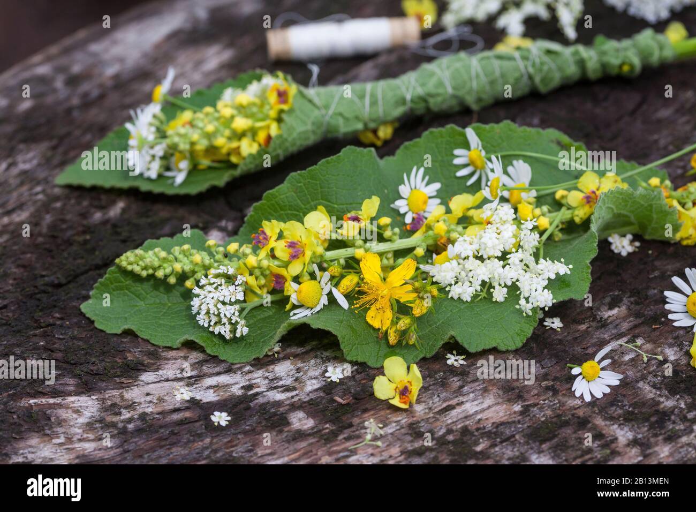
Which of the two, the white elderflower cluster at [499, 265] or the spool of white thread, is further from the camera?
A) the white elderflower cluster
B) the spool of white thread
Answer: B
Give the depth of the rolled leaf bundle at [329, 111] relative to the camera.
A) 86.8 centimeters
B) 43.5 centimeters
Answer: B
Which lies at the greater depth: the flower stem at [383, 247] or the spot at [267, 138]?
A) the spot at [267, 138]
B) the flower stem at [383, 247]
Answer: A
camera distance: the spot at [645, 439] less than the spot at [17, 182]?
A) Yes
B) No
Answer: A
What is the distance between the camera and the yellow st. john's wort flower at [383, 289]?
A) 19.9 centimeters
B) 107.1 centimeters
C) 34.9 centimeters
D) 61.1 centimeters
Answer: C
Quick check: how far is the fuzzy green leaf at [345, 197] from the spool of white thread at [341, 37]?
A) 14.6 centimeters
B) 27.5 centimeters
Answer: A
